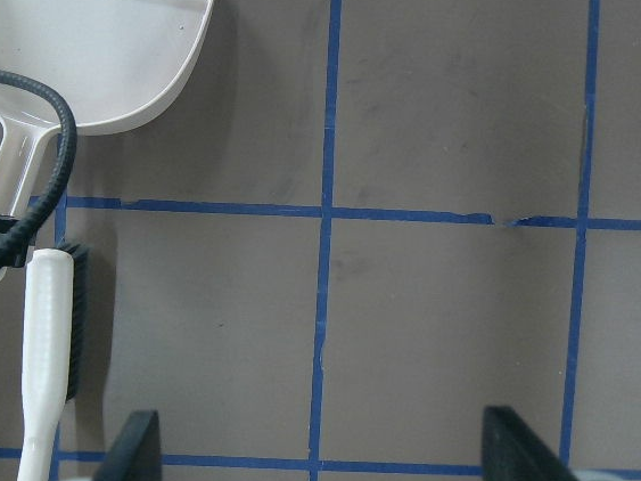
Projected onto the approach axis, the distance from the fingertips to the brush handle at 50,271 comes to 27 cm.
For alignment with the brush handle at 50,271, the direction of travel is left.
